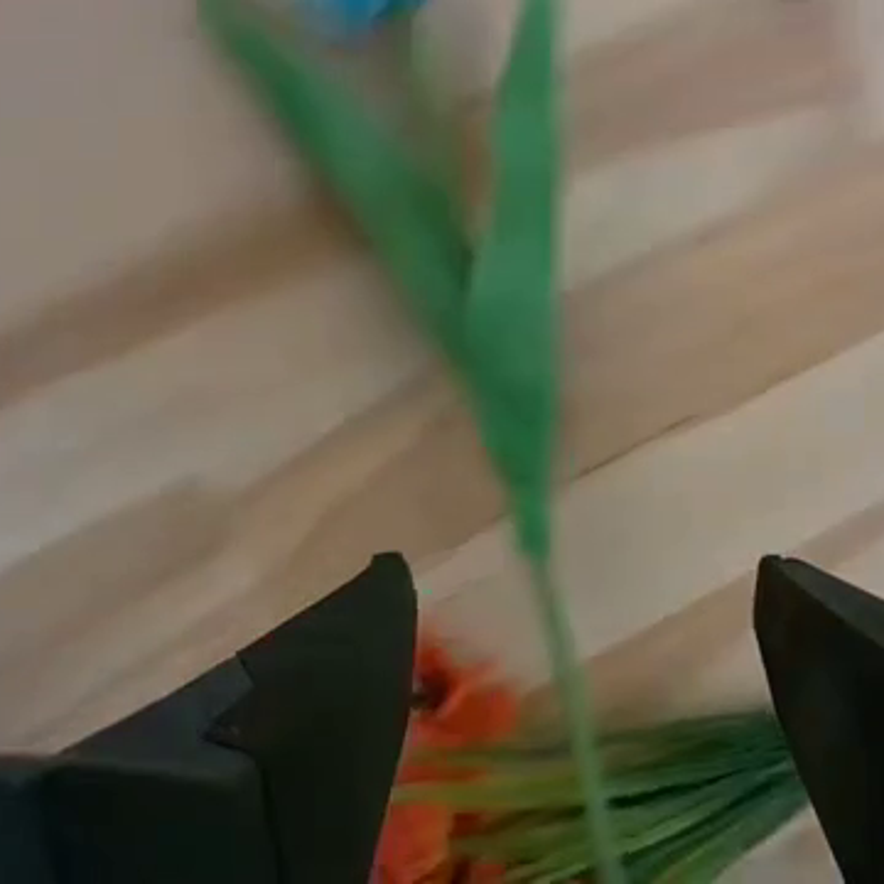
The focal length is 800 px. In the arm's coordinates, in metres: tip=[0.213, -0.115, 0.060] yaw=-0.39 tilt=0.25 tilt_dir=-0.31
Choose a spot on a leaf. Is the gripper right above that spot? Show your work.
Leaf: at (516, 320)
Where the gripper would land: (484, 434)
Gap right in the picture ≈ 0.007 m
Gap up in the picture ≈ 0.025 m
Picture right, in the arm's axes = (cos(yaw), sin(yaw)) = (cos(-0.39), sin(-0.39)) = (0.925, -0.380)
Picture up, in the arm's axes = (-sin(yaw), cos(yaw)) = (0.380, 0.925)
Move = gap right × picture right + gap up × picture up = 0.007 × (0.925, -0.380) + 0.025 × (0.380, 0.925) = (0.016, 0.020) m
Goal = tip + move = (0.213, -0.115) + (0.016, 0.020) = (0.229, -0.095) m
Length of the move = √(0.016² + 0.020²) = 0.026 m
Lined up (within 0.02 m)? 0.026 ≥ 0.02, so no
